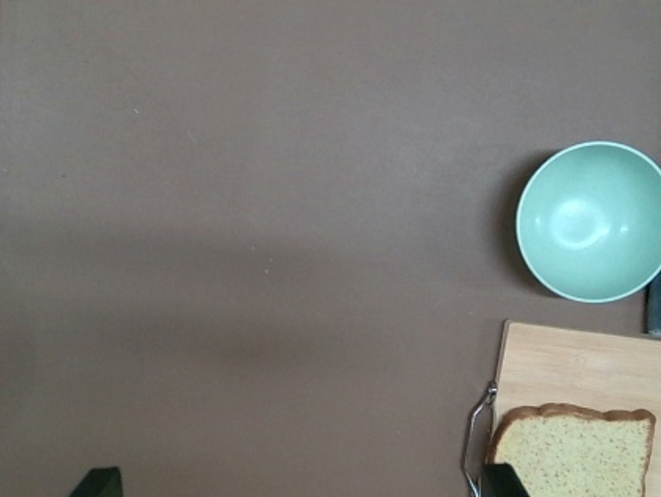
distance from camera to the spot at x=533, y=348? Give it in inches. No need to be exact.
22 inches
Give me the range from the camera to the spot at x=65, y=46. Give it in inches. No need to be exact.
22 inches
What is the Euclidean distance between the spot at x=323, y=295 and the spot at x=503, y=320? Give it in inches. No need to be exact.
7 inches
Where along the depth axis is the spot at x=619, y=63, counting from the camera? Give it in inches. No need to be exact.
21 inches
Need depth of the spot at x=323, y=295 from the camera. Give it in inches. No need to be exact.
22 inches
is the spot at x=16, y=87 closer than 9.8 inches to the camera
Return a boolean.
false
